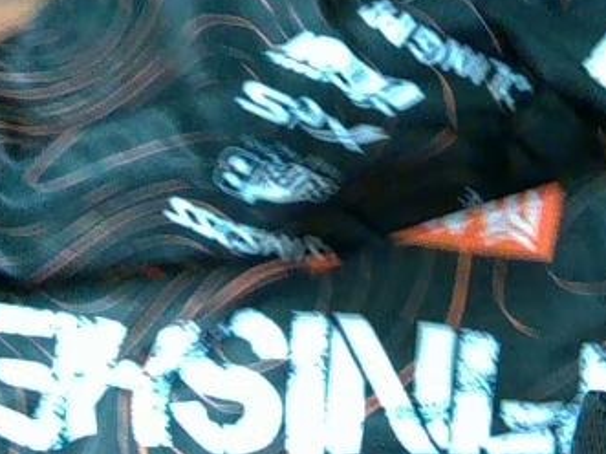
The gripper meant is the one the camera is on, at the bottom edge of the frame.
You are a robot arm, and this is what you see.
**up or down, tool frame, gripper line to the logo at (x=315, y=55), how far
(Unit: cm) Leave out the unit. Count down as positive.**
-3.1

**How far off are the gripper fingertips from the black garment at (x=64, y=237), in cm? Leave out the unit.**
18.1

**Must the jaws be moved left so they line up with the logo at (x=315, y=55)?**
No.

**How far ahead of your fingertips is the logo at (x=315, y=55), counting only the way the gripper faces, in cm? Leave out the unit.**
19.3

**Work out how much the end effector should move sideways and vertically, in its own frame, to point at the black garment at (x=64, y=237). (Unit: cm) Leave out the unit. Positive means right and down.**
(-9.0, 3.7)

